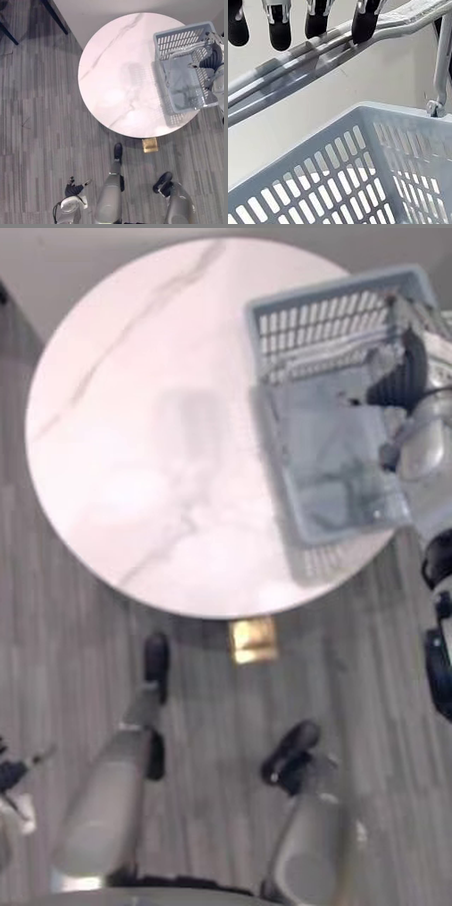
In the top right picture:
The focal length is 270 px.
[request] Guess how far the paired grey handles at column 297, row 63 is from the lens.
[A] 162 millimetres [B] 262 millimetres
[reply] [A]
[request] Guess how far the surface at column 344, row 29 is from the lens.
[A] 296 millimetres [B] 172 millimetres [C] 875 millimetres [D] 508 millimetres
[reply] [B]
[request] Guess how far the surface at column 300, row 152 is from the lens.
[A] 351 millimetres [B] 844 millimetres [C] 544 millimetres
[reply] [A]
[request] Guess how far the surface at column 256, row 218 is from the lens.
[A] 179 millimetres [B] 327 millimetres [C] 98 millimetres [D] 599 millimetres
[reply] [B]
